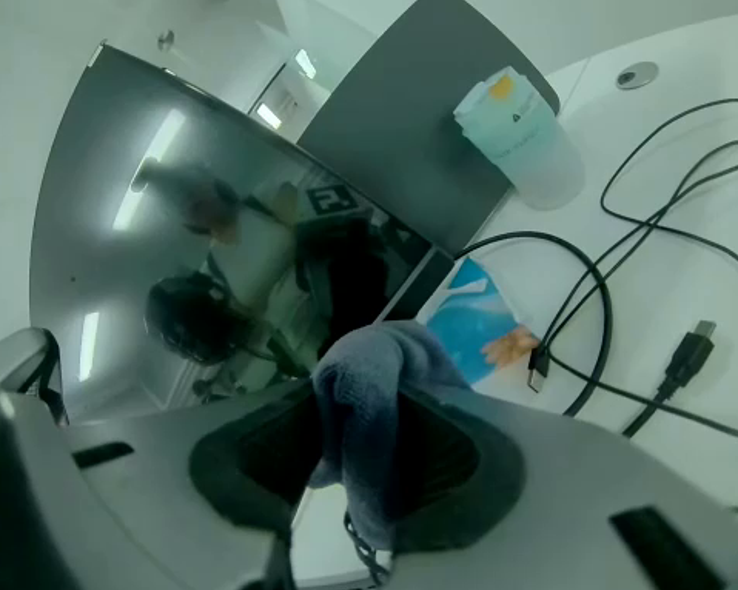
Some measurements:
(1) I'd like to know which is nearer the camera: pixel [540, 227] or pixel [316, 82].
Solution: Should be pixel [540, 227].
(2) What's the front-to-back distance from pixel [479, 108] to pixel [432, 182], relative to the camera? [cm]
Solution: Pixel [432, 182] is farther by 9.5 centimeters.
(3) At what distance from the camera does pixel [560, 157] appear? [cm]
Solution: The depth is 16.0 centimeters.
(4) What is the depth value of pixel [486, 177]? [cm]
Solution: It's roughly 25.2 centimeters from the lens.
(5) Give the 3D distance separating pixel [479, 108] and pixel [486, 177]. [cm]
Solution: Roughly 11.2 centimeters in a straight line.
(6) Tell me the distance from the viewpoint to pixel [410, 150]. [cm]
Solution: 23.0 centimeters or so.
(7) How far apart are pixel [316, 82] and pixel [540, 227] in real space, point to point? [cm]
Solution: Roughly 264.9 centimeters.
